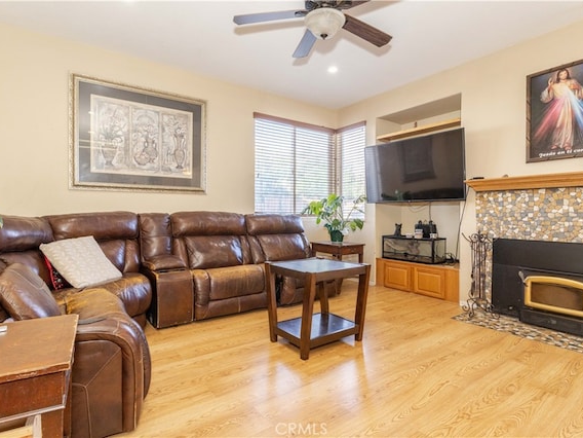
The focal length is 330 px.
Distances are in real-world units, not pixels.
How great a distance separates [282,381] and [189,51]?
11.3 ft

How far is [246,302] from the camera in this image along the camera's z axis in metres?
3.49

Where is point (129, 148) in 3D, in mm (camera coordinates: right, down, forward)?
(-1877, -815, 3753)

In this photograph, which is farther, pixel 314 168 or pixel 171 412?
pixel 314 168

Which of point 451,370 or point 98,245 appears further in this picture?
point 98,245

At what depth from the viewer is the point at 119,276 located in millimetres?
2914

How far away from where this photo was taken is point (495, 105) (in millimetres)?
3688

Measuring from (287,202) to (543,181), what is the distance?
318 cm

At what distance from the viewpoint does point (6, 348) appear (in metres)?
0.99

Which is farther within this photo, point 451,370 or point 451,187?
point 451,187

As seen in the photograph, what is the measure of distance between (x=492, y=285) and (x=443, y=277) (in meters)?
0.60

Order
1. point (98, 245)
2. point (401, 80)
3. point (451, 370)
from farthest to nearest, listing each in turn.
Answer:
point (401, 80), point (98, 245), point (451, 370)

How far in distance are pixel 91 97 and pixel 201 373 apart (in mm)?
3131

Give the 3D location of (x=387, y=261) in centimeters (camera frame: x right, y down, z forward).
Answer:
(142, 63, 488)

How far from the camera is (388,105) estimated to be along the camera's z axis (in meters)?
4.84

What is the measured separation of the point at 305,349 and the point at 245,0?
2859mm

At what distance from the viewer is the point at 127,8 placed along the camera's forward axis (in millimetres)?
2845

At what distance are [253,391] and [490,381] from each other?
1.53 meters

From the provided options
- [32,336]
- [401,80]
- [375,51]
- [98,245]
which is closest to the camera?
[32,336]

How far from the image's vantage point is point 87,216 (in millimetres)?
3194

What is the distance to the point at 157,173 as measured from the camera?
3949 mm

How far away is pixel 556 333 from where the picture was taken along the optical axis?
9.81 ft

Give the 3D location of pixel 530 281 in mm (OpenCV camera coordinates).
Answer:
(2334, 608, 3248)
